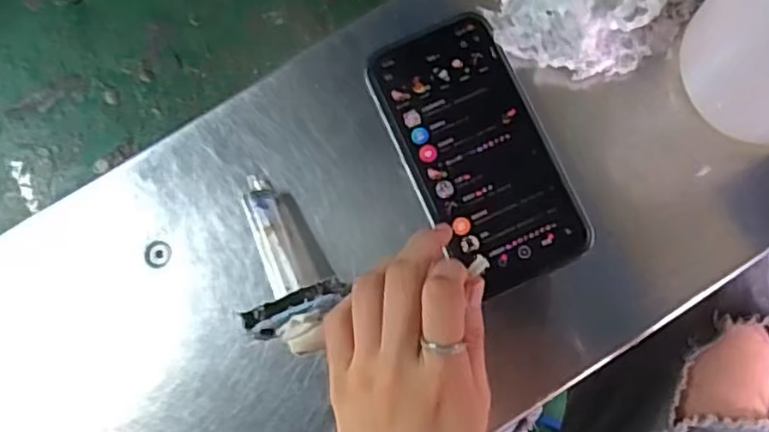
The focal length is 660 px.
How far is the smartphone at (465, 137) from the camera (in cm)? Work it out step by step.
Edge pixels: (417, 33), (537, 277)
Actual size across the line of sight ≈ 14.7 cm
Size in the image = √((537 - 417)² + (277 - 33)²) = 272 px
Depth = focal length × actual size / size in the image = 660 × 14.7 / 272 = 35.7 cm
